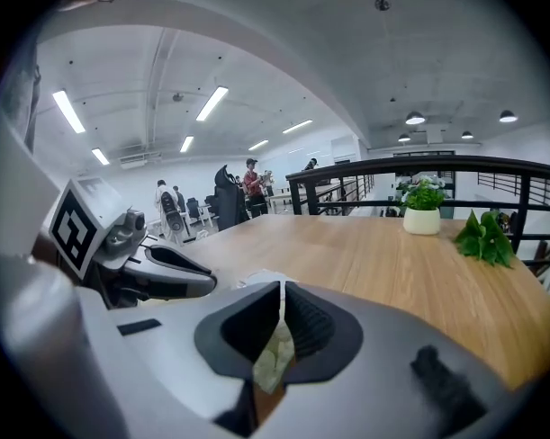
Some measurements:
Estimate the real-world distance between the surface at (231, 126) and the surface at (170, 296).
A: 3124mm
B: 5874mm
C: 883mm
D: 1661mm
B
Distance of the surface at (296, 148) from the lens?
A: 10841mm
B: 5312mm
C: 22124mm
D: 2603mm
B
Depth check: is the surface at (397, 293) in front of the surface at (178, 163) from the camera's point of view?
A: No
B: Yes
B
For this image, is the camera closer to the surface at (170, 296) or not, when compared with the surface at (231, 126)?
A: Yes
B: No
A
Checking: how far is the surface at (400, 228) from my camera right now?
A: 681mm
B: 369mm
B
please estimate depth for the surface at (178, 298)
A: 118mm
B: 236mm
A
